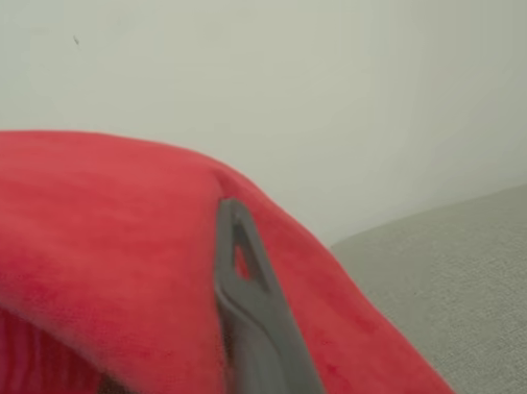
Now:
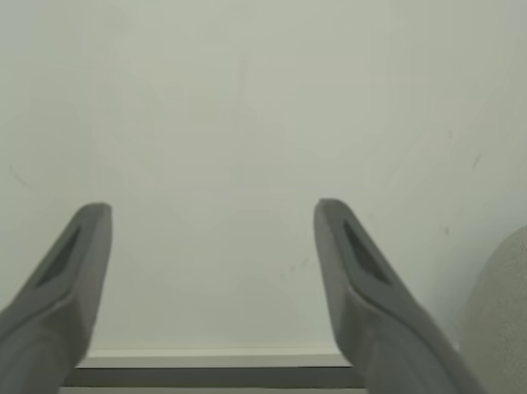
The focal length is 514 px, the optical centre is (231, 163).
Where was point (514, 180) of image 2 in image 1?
[309, 208]
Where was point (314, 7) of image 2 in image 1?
[89, 76]
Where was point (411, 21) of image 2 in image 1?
[185, 78]
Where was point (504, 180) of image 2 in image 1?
[300, 210]
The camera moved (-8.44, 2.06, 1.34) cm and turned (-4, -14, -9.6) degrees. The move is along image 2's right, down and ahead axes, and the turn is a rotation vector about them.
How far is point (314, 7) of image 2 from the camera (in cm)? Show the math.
Match in image 1: (89, 76)
Lens distortion: small
Without the rotation = (89, 76) rotated by (4, 14, 9.6) degrees = (235, 30)
Shift in x = 235 - 314 = -79 px
Pixels from centre = 235 - 231 = 4 px
Depth = (focal length · move right - pixels from centre · move ahead) / shift = (514 · (-8.44) - 4 · 1.34) / (-79) = (-4338.16 - 5.36) / (-79) = -4343.52 / (-79) = 55.0 cm
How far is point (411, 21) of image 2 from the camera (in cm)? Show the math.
Match in image 1: (185, 78)
Lens distortion: small
Without the rotation = (185, 78) rotated by (4, 14, 9.6) degrees = (329, 43)
Shift in x = 329 - 411 = -82 px
Pixels from centre = 329 - 231 = 98 px
Depth = (focal length · move right - pixels from centre · move ahead) / shift = (514 · (-8.44) - 98 · 1.34) / (-82) = (-4338.16 - 131.32) / (-82) = -4469.48 / (-82) = 54.5 cm
